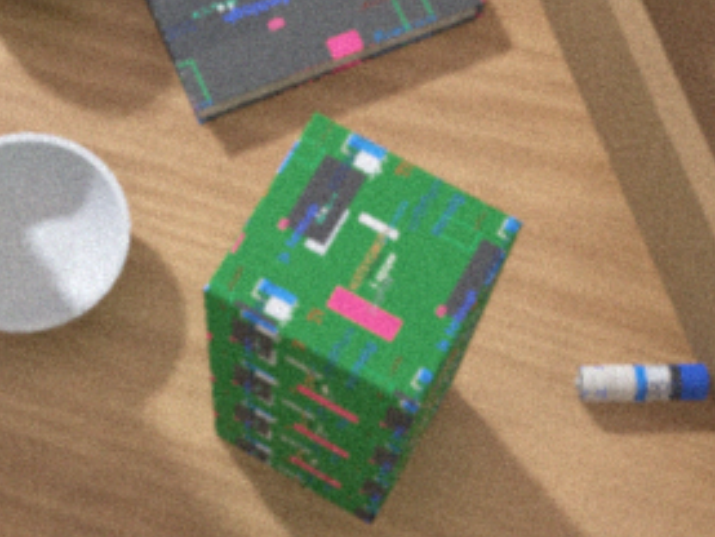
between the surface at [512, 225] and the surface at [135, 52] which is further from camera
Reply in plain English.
Ranking the surface at [512, 225] and the surface at [135, 52] by depth, the farther comes out as the surface at [135, 52].
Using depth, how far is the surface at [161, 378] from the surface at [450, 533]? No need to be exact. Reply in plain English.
The distance separating the surface at [161, 378] and the surface at [450, 533] is roughly 5 inches.
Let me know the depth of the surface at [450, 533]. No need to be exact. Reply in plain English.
The distance from the camera to the surface at [450, 533] is 27 inches.
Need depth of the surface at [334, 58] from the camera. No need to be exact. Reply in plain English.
The depth at the surface at [334, 58] is 29 inches.
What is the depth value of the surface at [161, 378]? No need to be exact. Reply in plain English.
Judging by eye, the surface at [161, 378] is 27 inches from the camera.
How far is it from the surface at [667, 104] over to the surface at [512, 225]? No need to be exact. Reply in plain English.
The actual distance between the surface at [667, 104] and the surface at [512, 225] is close to 7 inches.
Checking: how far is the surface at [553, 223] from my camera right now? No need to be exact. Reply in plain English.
In camera coordinates, the surface at [553, 223] has a depth of 29 inches.
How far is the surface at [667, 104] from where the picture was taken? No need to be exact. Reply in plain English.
The surface at [667, 104] appears at a camera distance of 26 inches.
